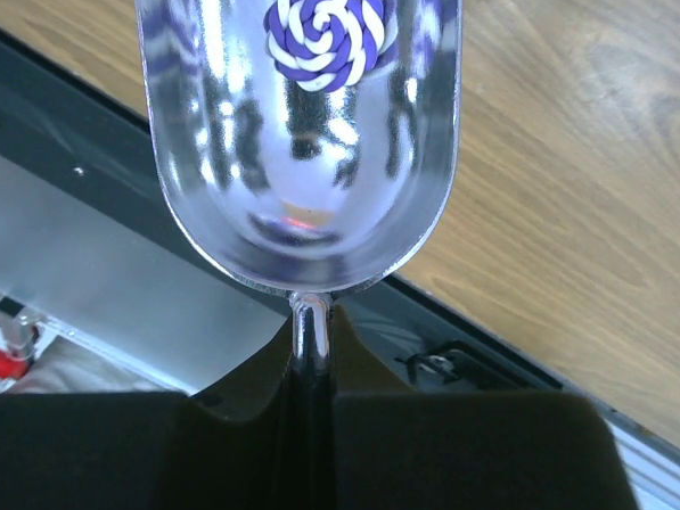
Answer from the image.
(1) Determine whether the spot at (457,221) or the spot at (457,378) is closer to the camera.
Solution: The spot at (457,221)
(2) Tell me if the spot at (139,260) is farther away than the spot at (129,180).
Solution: Yes
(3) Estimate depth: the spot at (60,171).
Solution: 35.7 centimeters
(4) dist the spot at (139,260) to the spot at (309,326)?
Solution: 36.6 centimeters
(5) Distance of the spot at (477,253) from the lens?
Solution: 28.6 centimeters
